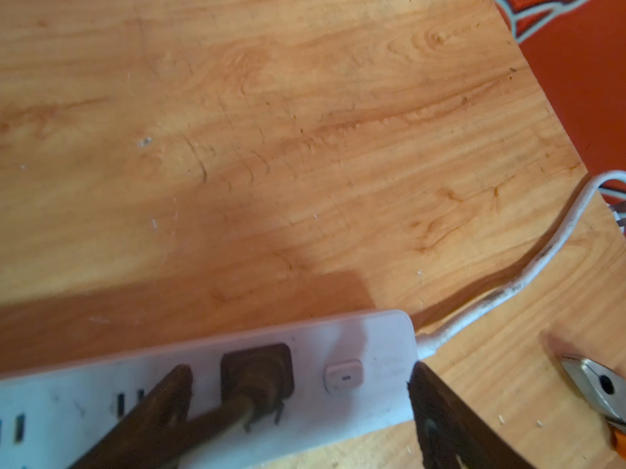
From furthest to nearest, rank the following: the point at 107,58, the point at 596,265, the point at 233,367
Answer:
the point at 596,265
the point at 107,58
the point at 233,367

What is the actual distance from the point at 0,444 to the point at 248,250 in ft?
0.344

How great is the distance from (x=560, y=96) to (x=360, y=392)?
1.110 feet

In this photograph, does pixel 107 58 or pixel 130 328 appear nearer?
pixel 130 328

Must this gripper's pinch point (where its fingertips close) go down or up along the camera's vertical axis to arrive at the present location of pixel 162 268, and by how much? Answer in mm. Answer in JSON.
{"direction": "up", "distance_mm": 33}

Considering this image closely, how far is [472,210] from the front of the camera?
19.0 cm

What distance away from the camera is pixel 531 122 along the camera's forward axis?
0.742 ft

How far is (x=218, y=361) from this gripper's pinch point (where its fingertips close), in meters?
0.035

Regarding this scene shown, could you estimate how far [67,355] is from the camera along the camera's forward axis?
0.370ft

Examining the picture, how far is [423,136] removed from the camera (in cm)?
19.2

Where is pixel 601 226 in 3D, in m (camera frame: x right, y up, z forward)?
(0.230, 0.006, 0.221)

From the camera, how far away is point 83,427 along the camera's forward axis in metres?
0.087

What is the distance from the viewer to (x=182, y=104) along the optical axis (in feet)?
0.489

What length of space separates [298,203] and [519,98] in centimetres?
21.7

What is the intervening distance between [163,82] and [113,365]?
0.140 metres

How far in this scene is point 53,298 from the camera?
115 millimetres

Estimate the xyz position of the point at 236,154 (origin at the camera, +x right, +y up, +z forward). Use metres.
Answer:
(-0.045, 0.044, 0.152)

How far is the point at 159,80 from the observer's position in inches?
5.83

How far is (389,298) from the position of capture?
160 mm

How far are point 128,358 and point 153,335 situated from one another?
30mm

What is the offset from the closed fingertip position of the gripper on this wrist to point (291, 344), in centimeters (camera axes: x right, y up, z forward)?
(-0.6, 0.5, 1.8)

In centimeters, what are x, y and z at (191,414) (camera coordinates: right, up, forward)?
(-4.5, -6.2, 9.6)

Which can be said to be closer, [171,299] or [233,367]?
[233,367]

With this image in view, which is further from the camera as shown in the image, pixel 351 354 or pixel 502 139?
pixel 502 139

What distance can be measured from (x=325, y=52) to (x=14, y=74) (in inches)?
7.03

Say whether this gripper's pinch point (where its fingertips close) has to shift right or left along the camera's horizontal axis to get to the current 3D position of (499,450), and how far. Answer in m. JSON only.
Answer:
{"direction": "right", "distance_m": 0.047}

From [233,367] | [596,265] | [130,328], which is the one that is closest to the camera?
[233,367]
